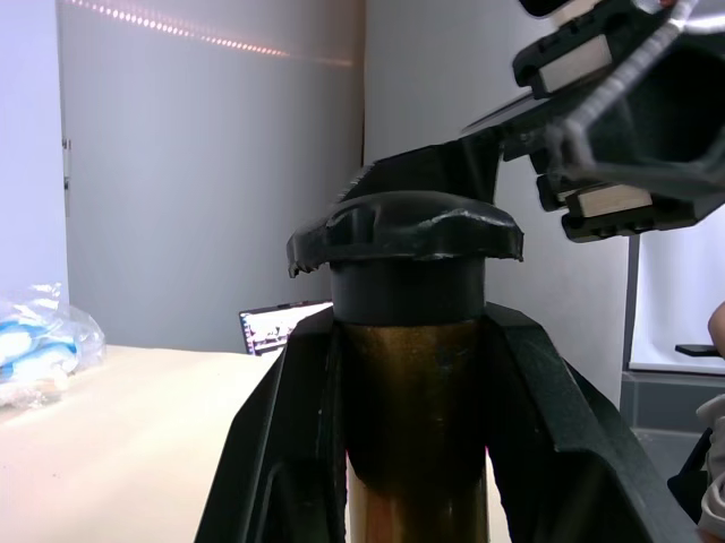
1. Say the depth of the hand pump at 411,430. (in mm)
77 millimeters
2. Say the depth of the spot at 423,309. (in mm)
73 millimeters
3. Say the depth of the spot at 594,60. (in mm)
98 millimeters
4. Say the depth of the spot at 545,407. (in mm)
61 millimeters
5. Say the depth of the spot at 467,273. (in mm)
76 millimeters
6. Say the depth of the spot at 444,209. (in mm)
68 millimeters
